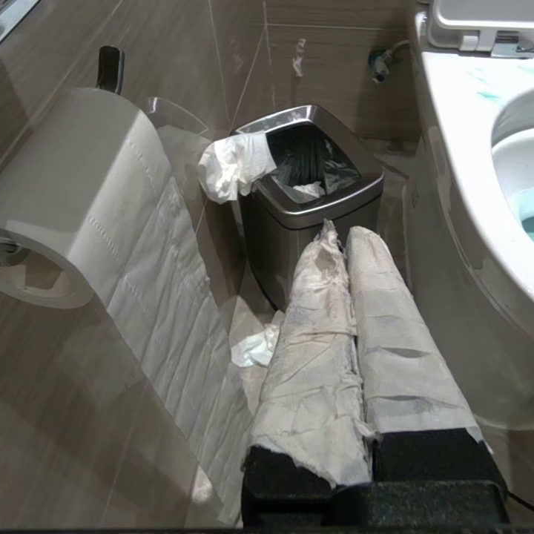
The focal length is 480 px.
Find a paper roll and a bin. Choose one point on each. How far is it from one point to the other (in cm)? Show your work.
Paper roll: pixel (84, 201), depth ≈ 22.3 cm
Bin: pixel (317, 150), depth ≈ 80.0 cm
Gap in the image plane ≈ 21.9 cm
Depth gap = 80.0 - 22.3 = 57.7 cm
Distance = √(gap in the image plane² + depth gap²) = √(21.9² + 57.7²) = 61.7 cm
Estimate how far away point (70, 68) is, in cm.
34.1
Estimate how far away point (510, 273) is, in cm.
42.7
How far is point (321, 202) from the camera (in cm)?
65.3
